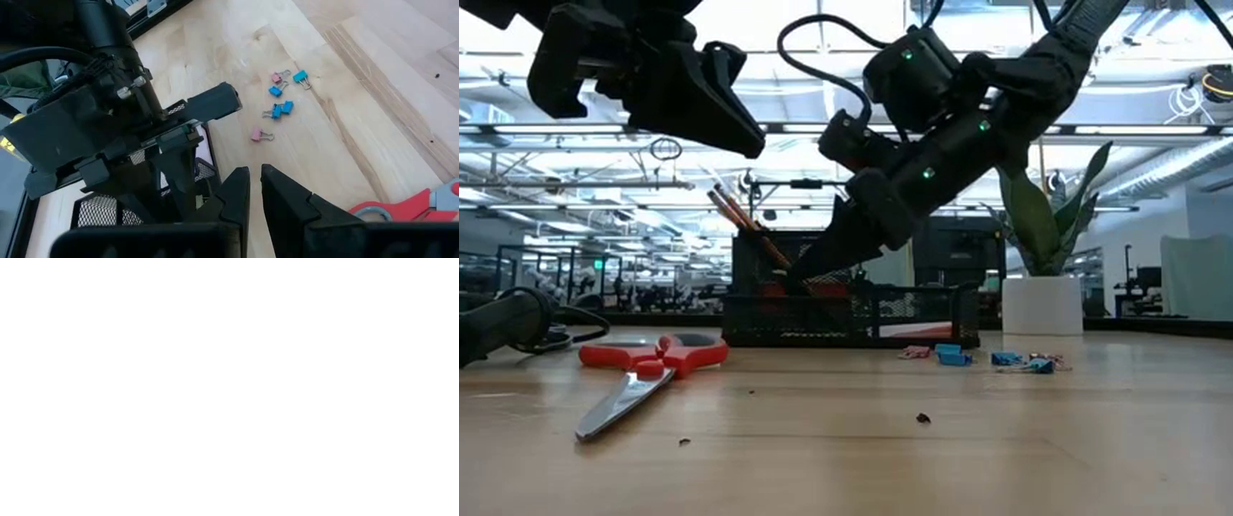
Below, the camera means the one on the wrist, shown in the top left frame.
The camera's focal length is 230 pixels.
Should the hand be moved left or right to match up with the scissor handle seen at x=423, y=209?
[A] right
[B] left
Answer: [A] right
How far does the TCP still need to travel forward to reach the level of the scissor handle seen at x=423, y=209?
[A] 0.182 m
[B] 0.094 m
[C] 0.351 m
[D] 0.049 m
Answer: [D] 0.049 m
